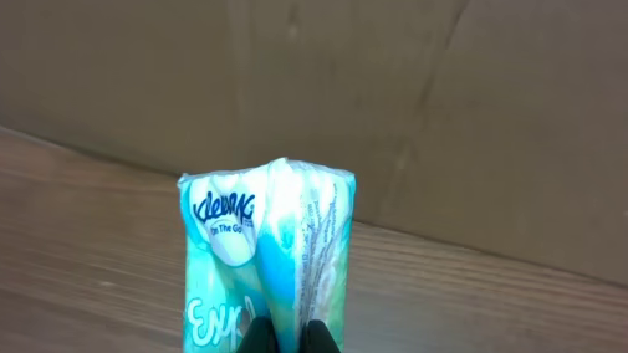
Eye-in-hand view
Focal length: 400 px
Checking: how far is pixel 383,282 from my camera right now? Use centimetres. 39.6
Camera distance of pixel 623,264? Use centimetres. 38.3
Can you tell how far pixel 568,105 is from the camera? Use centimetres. 26.3
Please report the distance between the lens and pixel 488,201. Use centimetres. 35.6
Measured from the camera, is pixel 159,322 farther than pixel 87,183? no
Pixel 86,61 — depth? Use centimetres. 34.0
